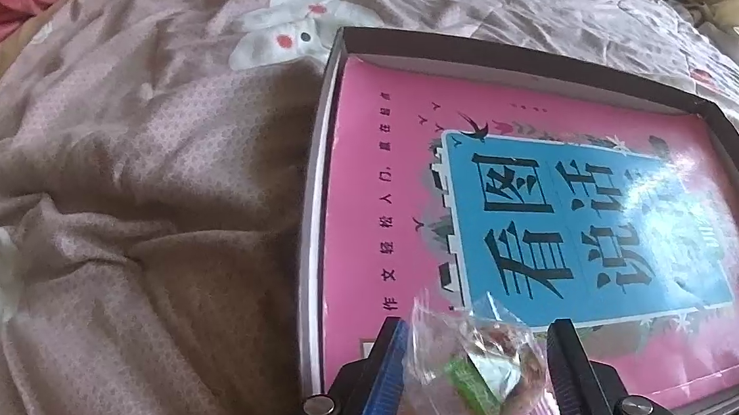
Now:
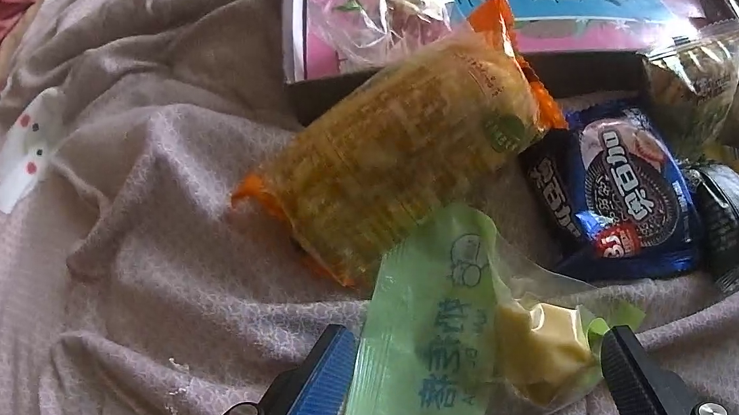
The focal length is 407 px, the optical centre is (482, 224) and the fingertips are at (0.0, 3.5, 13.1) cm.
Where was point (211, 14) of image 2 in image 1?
[195, 235]
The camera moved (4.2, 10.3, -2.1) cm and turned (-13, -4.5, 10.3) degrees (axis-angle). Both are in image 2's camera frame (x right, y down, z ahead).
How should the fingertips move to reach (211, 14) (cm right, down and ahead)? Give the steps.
Same point in image 1: (195, 235)
Lens distortion: too large to triangulate
Depth by eye ≈ 15.7 cm
Right of the camera ≈ -14.2 cm
Down from the camera ≈ -11.1 cm
Offset = (right, down, depth) − fingertips = (-14.2, -11.1, 15.7) − (0.0, 3.5, 13.1) = (-14.2, -14.6, 2.6) cm
Between the fingers? no
